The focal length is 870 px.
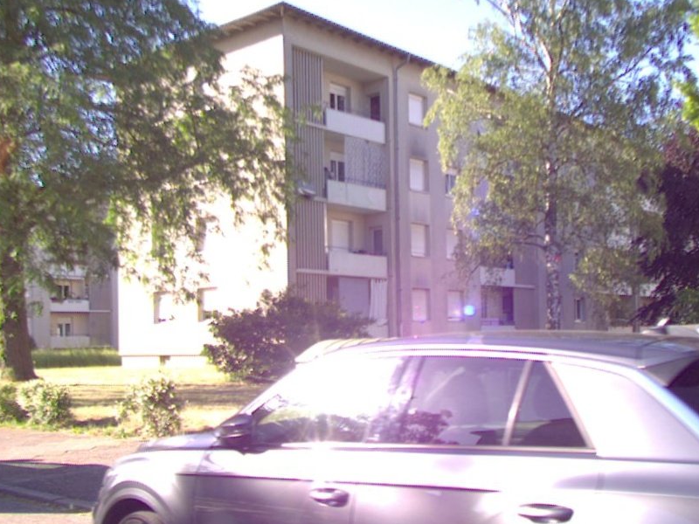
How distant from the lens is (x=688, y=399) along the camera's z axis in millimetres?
2617

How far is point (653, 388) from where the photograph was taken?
271cm

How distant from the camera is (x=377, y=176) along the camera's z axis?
120ft

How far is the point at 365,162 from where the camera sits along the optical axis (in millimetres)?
36326

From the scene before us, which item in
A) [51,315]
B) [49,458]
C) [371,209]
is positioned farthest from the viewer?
[51,315]

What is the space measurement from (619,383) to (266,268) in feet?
81.6

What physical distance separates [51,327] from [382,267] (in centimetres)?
4131

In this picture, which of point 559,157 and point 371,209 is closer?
point 559,157

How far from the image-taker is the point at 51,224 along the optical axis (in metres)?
19.1

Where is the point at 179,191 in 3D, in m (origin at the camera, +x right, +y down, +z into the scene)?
(-4.34, -1.73, 22.89)

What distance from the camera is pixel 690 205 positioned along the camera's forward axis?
40.7 m

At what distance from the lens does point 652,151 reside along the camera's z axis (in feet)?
84.9

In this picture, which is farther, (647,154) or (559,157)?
(559,157)

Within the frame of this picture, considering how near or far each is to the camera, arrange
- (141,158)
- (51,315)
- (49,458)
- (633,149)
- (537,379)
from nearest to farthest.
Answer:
(537,379), (49,458), (141,158), (633,149), (51,315)

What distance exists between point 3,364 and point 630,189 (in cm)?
1849

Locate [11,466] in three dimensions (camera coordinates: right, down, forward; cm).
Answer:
(-397, 235, 1026)

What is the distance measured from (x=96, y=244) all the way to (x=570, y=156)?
16.1 metres

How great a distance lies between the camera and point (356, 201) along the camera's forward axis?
3539 centimetres

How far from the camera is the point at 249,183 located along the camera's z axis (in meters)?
30.5

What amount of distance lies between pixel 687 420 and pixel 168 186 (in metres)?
20.6

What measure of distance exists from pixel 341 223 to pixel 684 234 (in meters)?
15.6

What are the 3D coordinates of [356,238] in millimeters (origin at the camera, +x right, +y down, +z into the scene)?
(358, -936, 37107)

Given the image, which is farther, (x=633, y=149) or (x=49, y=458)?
(x=633, y=149)
